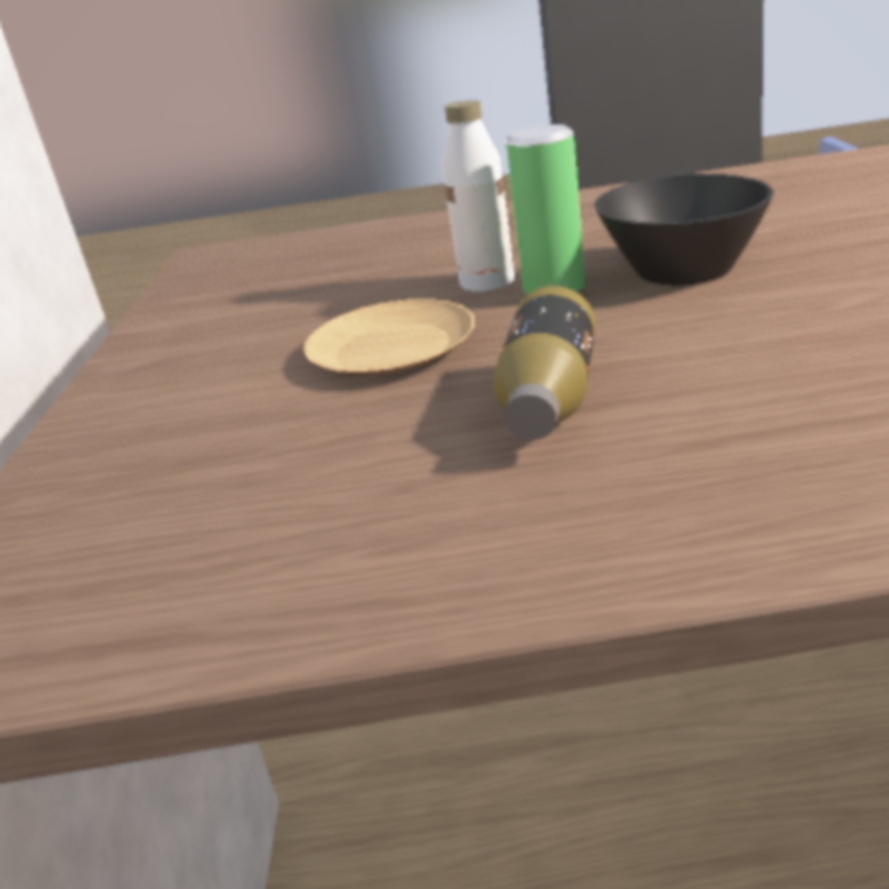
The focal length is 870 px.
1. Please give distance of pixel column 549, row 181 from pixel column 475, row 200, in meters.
0.08 m
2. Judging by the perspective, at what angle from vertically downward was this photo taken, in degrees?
60°
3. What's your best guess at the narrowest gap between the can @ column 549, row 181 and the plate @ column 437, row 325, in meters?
0.06 m
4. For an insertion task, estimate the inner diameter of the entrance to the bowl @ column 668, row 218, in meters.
0.14 m
